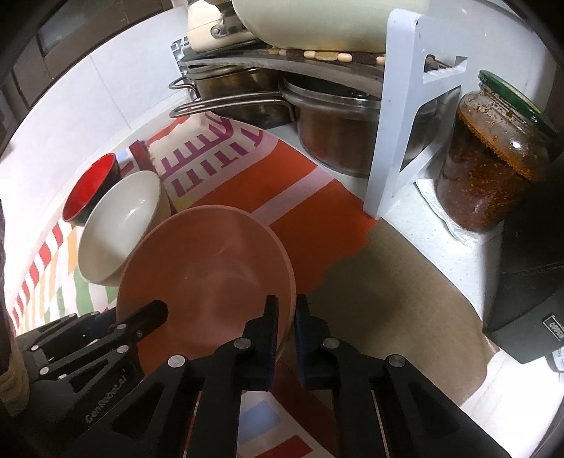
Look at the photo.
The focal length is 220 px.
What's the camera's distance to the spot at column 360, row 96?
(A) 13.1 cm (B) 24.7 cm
A
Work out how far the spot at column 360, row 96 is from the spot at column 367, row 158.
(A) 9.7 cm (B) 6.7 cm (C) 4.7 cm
B
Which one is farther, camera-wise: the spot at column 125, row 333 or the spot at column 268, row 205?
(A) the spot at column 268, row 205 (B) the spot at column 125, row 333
A
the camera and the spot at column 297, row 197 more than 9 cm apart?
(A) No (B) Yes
B
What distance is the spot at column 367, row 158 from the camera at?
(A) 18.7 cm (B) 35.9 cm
A
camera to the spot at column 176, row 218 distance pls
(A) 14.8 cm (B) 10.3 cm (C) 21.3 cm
A
